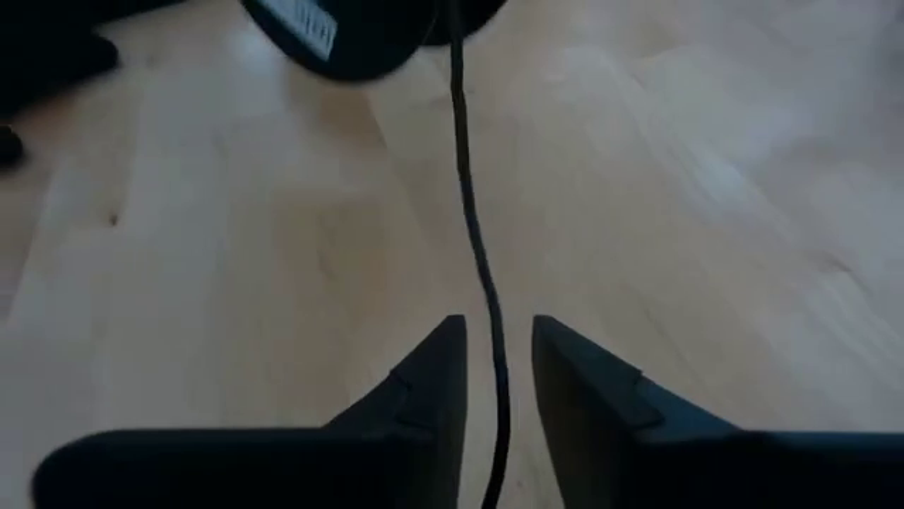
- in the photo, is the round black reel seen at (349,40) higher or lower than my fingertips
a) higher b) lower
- a)
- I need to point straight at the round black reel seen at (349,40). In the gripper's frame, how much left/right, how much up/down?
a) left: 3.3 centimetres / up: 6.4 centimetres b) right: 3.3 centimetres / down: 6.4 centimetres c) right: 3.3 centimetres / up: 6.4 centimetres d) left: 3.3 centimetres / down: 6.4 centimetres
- a)
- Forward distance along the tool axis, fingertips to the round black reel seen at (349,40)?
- 1.1 centimetres
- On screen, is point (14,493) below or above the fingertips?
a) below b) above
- a)
